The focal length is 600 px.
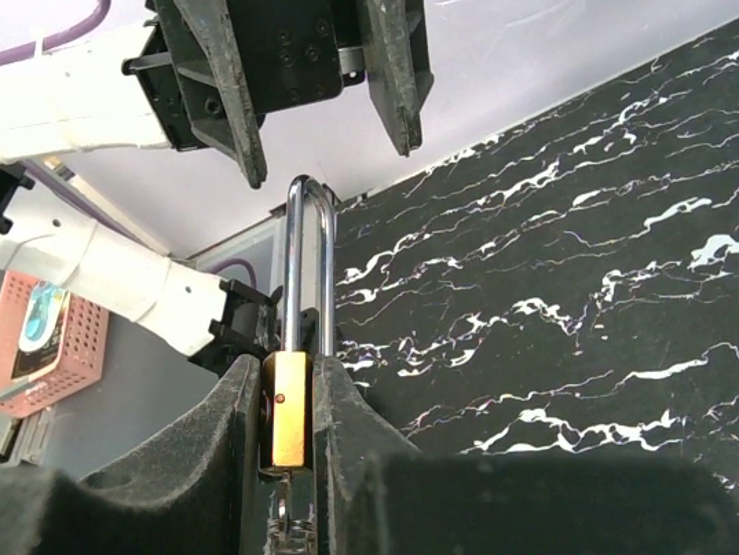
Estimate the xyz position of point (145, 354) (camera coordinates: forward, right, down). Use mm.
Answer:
(830, -323, 111)

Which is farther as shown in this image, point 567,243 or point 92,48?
point 567,243

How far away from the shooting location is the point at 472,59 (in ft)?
2.283

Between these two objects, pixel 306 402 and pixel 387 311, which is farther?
pixel 387 311

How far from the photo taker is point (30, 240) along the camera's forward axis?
43.3 centimetres

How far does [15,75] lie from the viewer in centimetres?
33.8

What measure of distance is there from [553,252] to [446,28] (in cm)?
28.0

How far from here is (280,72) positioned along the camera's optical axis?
0.228 m

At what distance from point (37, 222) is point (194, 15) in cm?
33.5

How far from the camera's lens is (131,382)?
0.810m

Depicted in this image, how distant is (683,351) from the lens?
0.458 meters

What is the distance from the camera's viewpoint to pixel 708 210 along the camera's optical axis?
1.695 ft

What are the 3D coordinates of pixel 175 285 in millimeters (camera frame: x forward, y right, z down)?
(508, -169, 7)

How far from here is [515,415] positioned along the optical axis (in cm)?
49.4

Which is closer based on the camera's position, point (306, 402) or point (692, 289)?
point (306, 402)

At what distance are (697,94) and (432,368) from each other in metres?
0.360

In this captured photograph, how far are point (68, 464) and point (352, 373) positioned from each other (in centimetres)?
45.7
